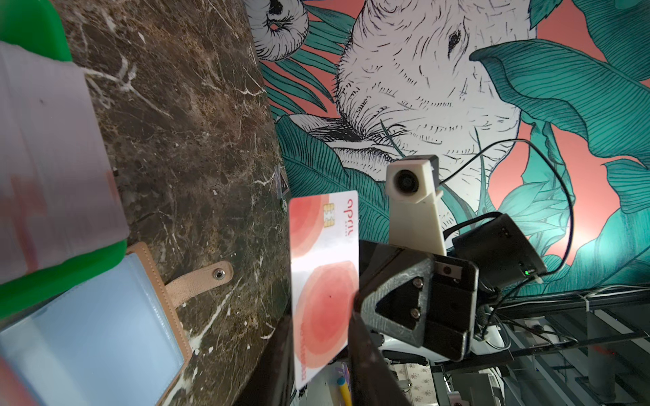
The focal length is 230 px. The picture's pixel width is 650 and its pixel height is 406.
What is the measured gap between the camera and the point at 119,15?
0.192 meters

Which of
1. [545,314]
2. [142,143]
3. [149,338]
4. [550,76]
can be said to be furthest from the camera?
[545,314]

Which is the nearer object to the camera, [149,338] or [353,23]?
[149,338]

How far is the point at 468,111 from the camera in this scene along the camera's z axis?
548 millimetres

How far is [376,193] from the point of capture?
0.624 m

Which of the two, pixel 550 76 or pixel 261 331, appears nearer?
pixel 261 331

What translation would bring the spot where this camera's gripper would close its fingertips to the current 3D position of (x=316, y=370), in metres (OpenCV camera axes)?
(-0.001, 0.026, 0.012)

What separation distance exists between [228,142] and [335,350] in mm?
292

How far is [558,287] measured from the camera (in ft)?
1.979

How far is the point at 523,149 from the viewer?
54.8cm

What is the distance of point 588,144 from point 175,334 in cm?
84.9

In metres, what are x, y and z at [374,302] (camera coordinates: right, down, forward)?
(0.031, 0.054, 0.126)

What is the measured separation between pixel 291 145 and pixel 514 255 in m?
0.528

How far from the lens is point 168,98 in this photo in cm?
23.1

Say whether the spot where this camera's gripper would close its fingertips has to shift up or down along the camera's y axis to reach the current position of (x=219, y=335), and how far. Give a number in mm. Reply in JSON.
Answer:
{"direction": "down", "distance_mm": 84}

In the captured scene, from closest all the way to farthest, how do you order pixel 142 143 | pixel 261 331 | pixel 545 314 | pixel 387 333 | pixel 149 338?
pixel 387 333 → pixel 149 338 → pixel 142 143 → pixel 261 331 → pixel 545 314

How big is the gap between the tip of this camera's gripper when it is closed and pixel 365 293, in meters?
0.039

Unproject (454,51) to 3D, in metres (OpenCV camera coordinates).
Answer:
(0.318, -0.318, 0.529)

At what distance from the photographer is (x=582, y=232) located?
0.572m

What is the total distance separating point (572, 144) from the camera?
20.98 inches

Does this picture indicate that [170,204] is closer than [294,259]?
No

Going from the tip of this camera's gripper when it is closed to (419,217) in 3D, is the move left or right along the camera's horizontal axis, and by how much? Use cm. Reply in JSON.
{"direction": "right", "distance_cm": 8.2}

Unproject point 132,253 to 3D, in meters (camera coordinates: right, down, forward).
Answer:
(-0.130, 0.037, 0.160)

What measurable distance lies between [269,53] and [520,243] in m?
0.631

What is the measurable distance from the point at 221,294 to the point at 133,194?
13.4 centimetres

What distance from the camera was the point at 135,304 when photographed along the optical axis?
0.153 m

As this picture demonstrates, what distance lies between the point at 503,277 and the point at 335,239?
193 millimetres
